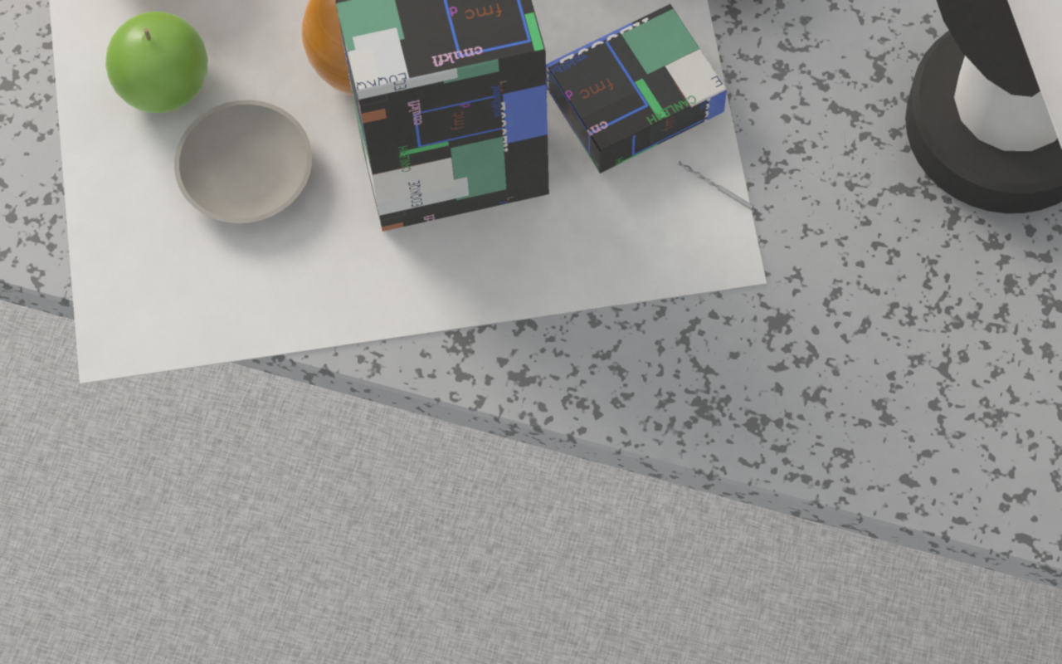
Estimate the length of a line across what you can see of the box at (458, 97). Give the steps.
Physical size ~ 10.4 cm
Opposite edges: (357, 116), (546, 81)
Size in pixels = sqrt((546 - 357)**2 + (116 - 81)**2) = 192 px
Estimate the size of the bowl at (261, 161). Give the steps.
Physical size ~ 8.1 cm
Opposite edges: (174, 161), (311, 161)
Size in pixels = 311 - 174 = 137 px
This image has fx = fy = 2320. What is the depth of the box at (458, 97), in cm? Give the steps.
Depth = focal length * physical size / size in pixels = 2320 * 10.4 / 192 = 125.7 cm
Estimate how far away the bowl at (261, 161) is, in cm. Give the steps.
Depth = focal length * physical size / size in pixels = 2320 * 8.1 / 137 = 137.2 cm
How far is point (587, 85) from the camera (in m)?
1.37
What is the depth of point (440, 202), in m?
1.35
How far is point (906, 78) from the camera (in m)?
1.41
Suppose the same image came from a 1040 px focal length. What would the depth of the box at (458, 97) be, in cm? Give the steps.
Depth = focal length * physical size / size in pixels = 1040 * 10.4 / 192 = 56.3 cm
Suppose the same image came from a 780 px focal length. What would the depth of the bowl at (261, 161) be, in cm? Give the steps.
Depth = focal length * physical size / size in pixels = 780 * 8.1 / 137 = 46.1 cm
